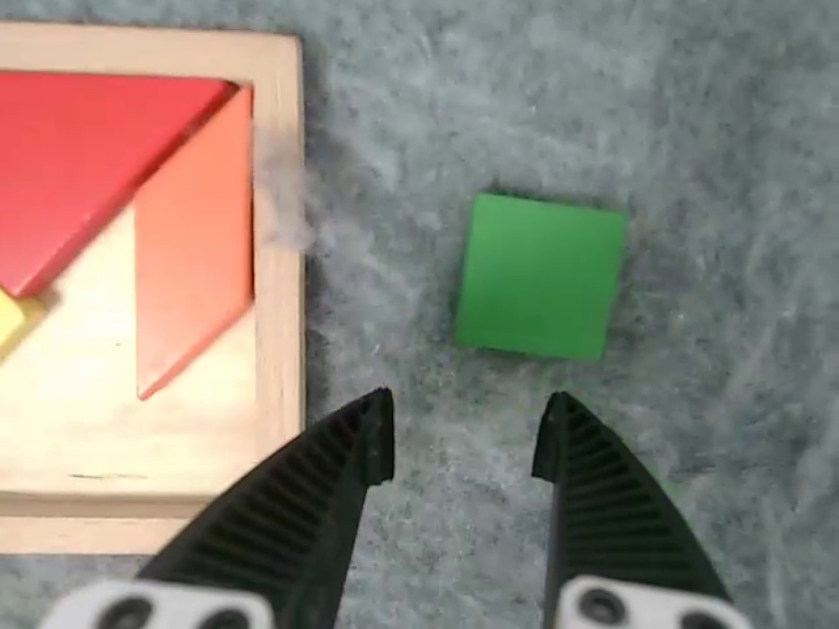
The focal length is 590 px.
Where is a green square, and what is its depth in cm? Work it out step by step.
Position in the image: (540, 275)
Endpoints: (461, 267), (617, 289)
Span in the image = √((617 − 461)² + (289 − 267)²) = 158 px
Actual span ≈ 3.9 cm
Distance from the camera = focal length × actual span / span in the image = 590 × 3.9 / 158 = 14.6 cm
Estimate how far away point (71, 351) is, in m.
0.154
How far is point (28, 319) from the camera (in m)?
0.146
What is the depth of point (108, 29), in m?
0.137
